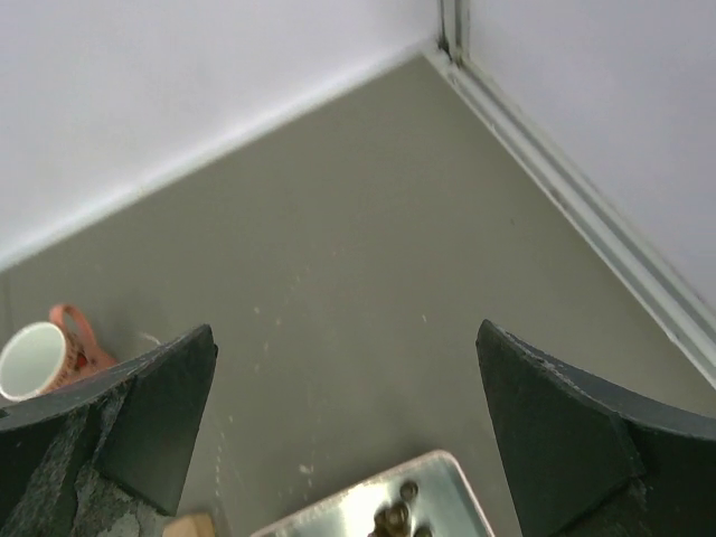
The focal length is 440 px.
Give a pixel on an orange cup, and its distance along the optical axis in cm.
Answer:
(35, 358), 40.4 cm

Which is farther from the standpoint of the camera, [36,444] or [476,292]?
[476,292]

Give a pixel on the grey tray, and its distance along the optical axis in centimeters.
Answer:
(336, 509), 35.9 centimeters

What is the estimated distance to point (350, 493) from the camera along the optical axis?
14.24 inches

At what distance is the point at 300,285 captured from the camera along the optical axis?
45.8 centimetres

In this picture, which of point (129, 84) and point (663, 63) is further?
point (129, 84)

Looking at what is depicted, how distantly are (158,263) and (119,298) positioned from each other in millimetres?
58

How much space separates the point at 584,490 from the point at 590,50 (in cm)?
37.9

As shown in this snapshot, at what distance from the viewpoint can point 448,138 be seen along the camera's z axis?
500 mm

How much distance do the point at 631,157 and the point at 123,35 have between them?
0.476m

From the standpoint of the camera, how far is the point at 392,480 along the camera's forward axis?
359 millimetres

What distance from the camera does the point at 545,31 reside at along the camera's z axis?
1.283 feet

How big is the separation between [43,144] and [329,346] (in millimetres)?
378

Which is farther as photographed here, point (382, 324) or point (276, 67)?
point (276, 67)

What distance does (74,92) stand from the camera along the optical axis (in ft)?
1.435

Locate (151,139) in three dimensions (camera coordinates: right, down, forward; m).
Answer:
(-0.245, -0.158, 0.517)

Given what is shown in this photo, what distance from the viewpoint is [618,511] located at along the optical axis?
0.236 feet

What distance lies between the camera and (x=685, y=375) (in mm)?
349

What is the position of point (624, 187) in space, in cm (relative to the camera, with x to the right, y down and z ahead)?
(24.1, -7.7, 39.2)
